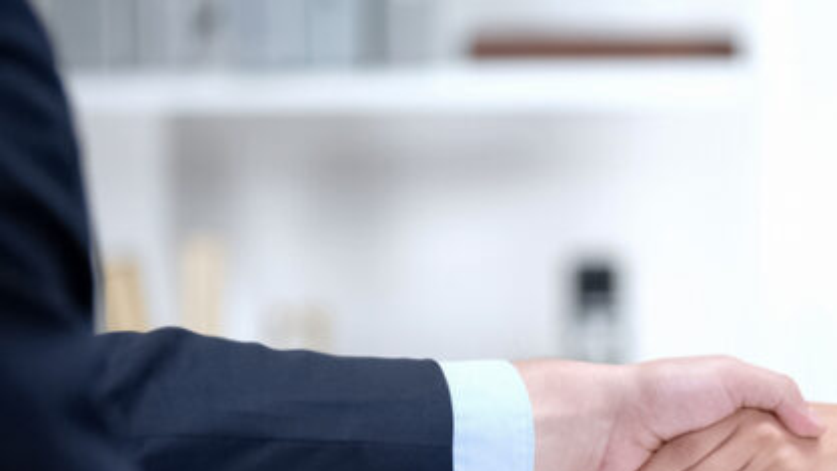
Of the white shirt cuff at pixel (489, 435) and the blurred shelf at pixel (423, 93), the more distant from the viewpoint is the blurred shelf.
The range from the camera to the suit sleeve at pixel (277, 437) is 5 feet.
